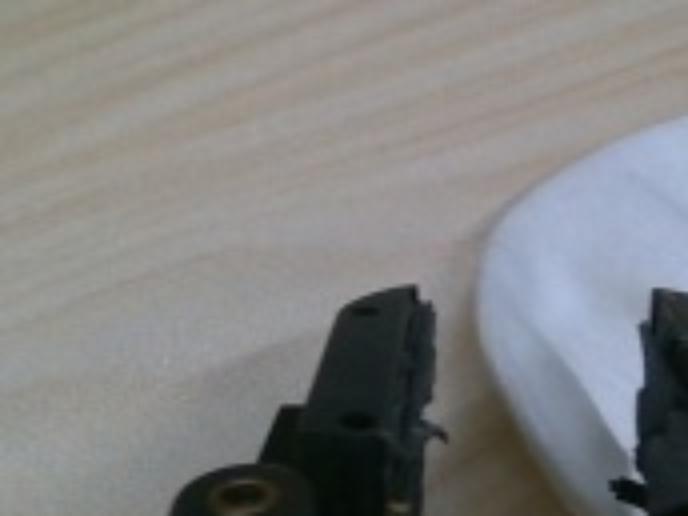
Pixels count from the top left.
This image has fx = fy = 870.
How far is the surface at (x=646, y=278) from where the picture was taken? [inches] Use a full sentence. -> From the viewpoint of this photo, the surface at (x=646, y=278) is 4.9 inches away.
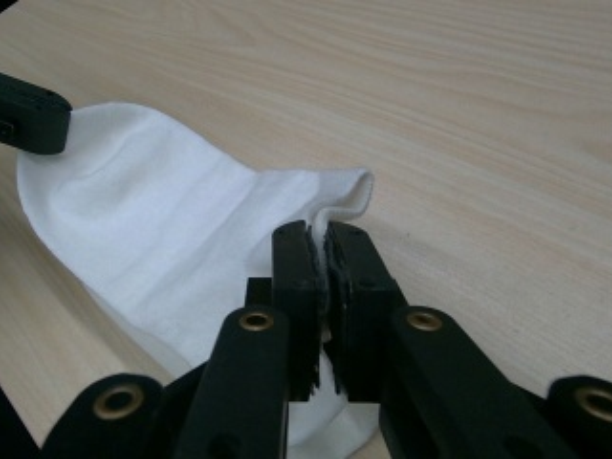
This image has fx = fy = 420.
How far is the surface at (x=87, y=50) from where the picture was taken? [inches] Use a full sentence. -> From the viewpoint of this photo, the surface at (x=87, y=50) is 12.5 inches away.
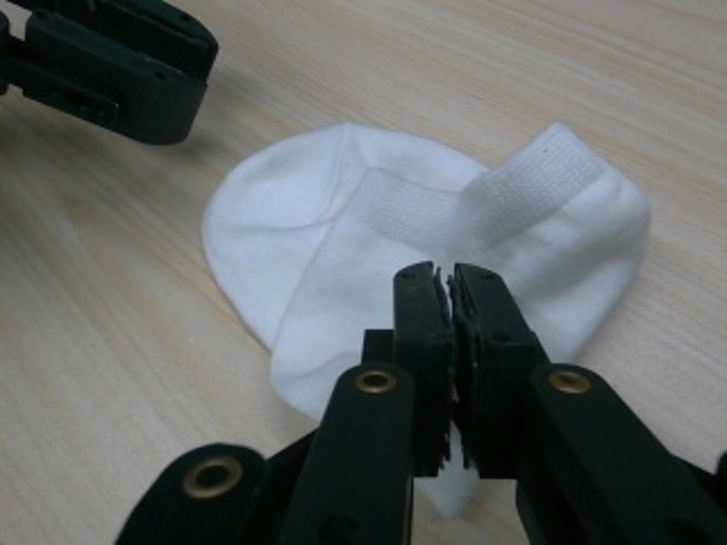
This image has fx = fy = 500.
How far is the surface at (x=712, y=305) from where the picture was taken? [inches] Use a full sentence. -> From the viewpoint of this photo, the surface at (x=712, y=305) is 4.6 inches away.
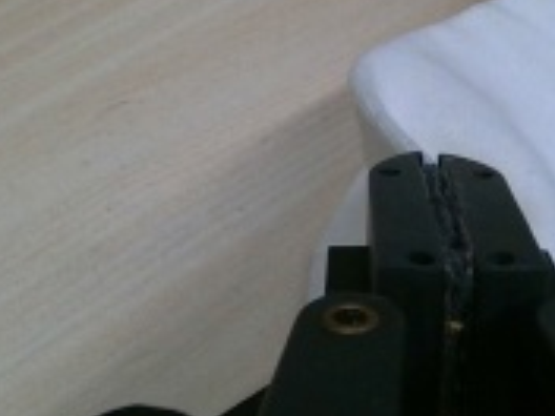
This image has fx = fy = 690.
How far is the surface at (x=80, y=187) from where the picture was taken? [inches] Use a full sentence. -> From the viewpoint of this photo, the surface at (x=80, y=187) is 6.3 inches away.
